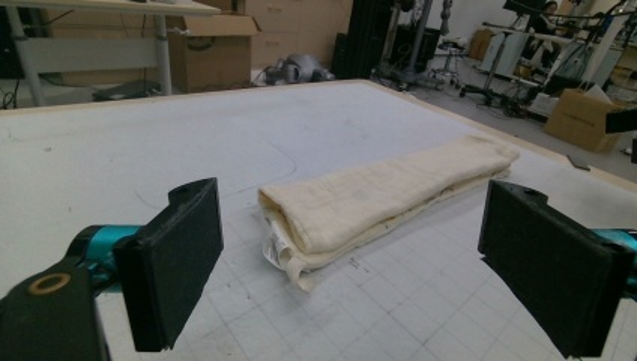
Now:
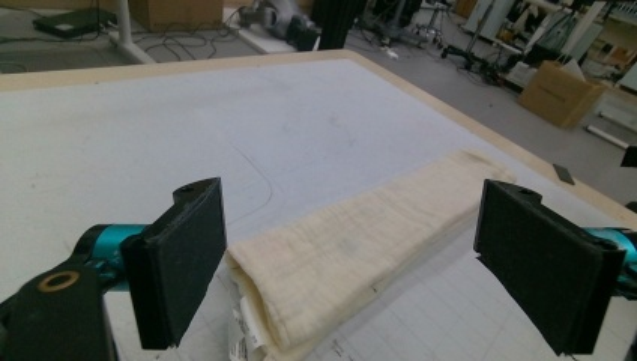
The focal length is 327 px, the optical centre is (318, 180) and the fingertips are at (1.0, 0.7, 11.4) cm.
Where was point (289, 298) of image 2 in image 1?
[311, 220]
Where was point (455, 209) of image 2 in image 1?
[458, 170]
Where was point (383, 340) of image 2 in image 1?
[395, 260]
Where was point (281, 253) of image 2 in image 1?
[304, 194]
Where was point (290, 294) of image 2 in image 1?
[312, 219]
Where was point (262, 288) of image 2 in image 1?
[288, 209]
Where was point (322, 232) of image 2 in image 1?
[338, 185]
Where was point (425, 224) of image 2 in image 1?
[430, 179]
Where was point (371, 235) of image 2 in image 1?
[382, 188]
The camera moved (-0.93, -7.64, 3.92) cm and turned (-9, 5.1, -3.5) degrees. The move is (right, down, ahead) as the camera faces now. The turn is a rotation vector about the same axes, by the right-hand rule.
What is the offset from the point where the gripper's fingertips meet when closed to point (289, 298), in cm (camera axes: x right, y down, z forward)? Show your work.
In image 1: (311, 220)
Lens distortion: small
Corrected for the turn = (311, 220) rotated by (9, -5.1, 3.5) degrees = (281, 167)
Disparity in y = 167 - 298 = -131 px
Pixels from centre = 167 - 180 = -13 px
Depth = (focal length * move down - pixels from centre * move ahead) / disparity = (327 * (-7.64) - (-13) * 3.92) / (-131) = (-2498.28 - (-50.96)) / (-131) = -2447.32 / (-131) = 18.7 cm
Right of the camera = (x - centre x) * depth / focal length = (289 - 318) * 18.7 / 327 = -1.7 cm
Down from the camera = (y - centre y) * depth / focal length = (298 - 180) * 18.7 / 327 = 6.7 cm
Offset = (right, down, depth) - fingertips = (-1.7, 6.7, 18.7) - (1.0, 0.7, 11.4) = (-2.7, 6.0, 7.3) cm
Between the fingers? no
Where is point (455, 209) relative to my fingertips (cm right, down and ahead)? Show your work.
In image 1: (458, 170)
Lens distortion: small
Corrected for the turn = (458, 170) rotated by (9, -5.1, 3.5) degrees = (428, 127)
Disparity in y = 127 - 209 = -82 px
Pixels from centre = 127 - 180 = -53 px
Depth = (focal length * move down - pixels from centre * move ahead) / disparity = (327 * (-7.64) - (-53) * 3.92) / (-82) = (-2498.28 - (-207.76)) / (-82) = -2290.52 / (-82) = 27.9 cm
Right of the camera = (x - centre x) * depth / focal length = (455 - 318) * 27.9 / 327 = 11.7 cm
Down from the camera = (y - centre y) * depth / focal length = (209 - 180) * 27.9 / 327 = 2.5 cm
Offset = (right, down, depth) - fingertips = (11.7, 2.5, 27.9) - (1.0, 0.7, 11.4) = (10.7, 1.8, 16.5) cm
Between the fingers? no
